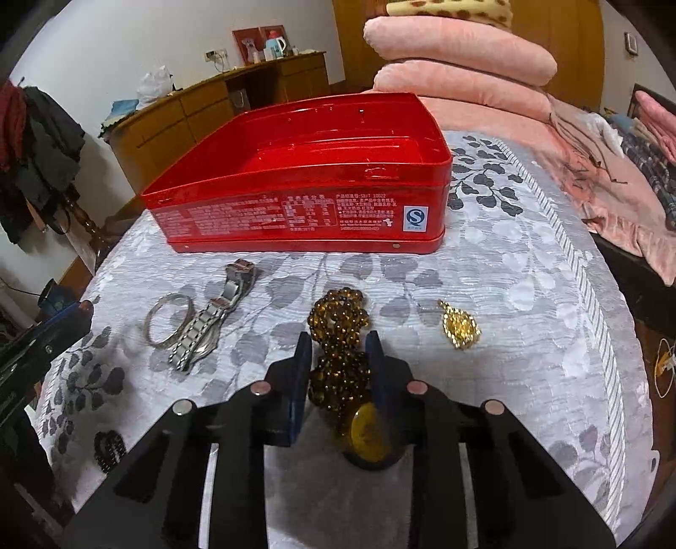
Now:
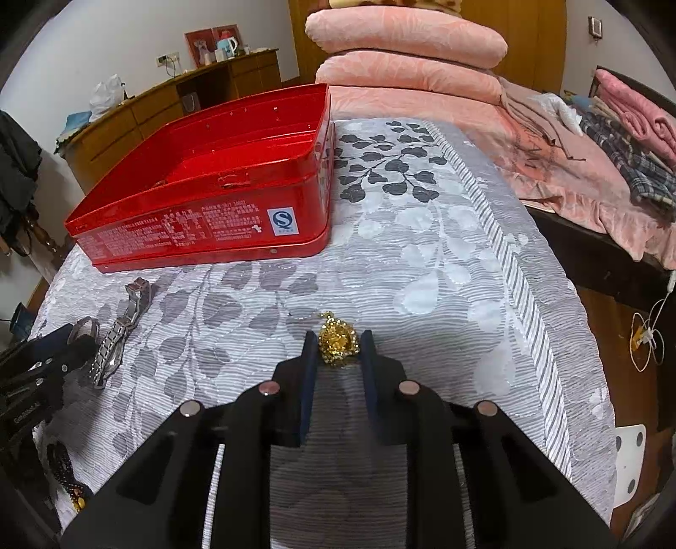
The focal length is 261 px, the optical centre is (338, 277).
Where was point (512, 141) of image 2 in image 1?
[562, 161]
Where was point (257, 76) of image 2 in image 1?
[306, 77]
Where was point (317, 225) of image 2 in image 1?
[440, 226]
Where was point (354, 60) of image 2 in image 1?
[413, 69]
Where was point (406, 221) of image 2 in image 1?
[501, 231]
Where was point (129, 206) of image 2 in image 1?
[245, 183]
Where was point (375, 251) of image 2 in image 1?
[482, 255]
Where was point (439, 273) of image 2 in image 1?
[533, 278]
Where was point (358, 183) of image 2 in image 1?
[454, 192]
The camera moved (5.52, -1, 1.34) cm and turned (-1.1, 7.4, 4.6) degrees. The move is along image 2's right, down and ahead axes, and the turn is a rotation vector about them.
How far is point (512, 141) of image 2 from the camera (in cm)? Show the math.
In image 1: (562, 161)
Lens distortion: too large to triangulate
Depth ~ 48.3 cm
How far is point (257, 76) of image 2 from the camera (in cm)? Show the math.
In image 1: (306, 77)
Lens distortion: too large to triangulate
Depth ~ 180.4 cm
